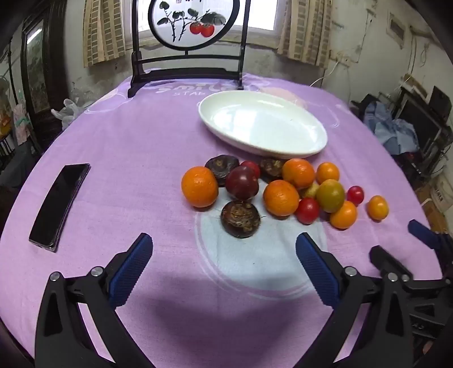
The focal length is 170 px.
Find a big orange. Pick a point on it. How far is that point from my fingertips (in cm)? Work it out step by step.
Where the fingertips would meet: pixel (223, 231), depth ≈ 13.1 cm
Big orange: pixel (198, 183), depth ≈ 18.0 cm
Forward = object depth - fingertip depth = 18.0 - 13.1 = 4.9 cm
Right of the fingertips ≈ -2.6 cm
Down from the fingertips ≈ -3.8 cm
Straight-line distance = sqrt(forward^2 + right^2 + down^2) = sqrt(4.9^2 + (-2.6)^2 + (-3.8)^2) = 6.7 cm
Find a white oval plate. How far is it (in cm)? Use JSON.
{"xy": [263, 124], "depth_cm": 32.3}
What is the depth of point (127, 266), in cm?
7.3
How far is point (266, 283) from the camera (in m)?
0.150
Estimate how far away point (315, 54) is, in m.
0.703
